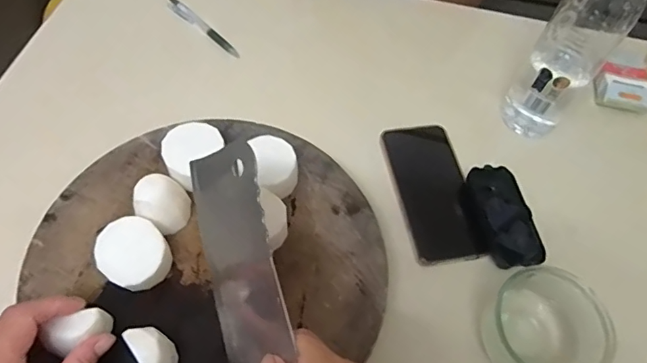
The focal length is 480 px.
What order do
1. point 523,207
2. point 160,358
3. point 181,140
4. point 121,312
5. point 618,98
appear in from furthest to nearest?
point 618,98, point 523,207, point 181,140, point 121,312, point 160,358

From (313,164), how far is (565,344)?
0.285 meters

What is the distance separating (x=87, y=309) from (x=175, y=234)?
10.2 centimetres

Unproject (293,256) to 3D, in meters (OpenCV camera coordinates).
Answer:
(-0.027, 0.068, 0.435)

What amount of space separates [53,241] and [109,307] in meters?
0.084

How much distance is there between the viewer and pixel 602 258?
52.0cm

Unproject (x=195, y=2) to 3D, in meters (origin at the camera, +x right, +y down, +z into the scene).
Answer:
(-0.196, -0.274, 0.733)

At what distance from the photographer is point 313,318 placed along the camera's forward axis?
0.407 metres

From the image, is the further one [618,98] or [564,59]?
[618,98]

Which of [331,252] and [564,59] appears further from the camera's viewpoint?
[564,59]

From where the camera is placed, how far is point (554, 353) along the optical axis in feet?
1.412

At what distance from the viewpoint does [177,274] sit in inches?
16.45

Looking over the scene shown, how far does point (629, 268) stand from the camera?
50.3cm

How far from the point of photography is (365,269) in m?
0.427

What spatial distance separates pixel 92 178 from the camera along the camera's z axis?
1.501 ft

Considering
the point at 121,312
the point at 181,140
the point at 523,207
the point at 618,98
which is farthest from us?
the point at 618,98

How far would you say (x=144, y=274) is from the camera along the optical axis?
38.6 cm

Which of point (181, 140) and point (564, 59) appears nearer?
point (181, 140)

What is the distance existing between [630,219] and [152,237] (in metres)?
0.510

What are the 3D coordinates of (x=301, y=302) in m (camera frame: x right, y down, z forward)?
(-0.019, 0.105, 0.415)

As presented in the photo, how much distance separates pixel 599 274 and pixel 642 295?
0.139 feet

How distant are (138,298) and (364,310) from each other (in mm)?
192

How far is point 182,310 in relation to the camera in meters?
0.403
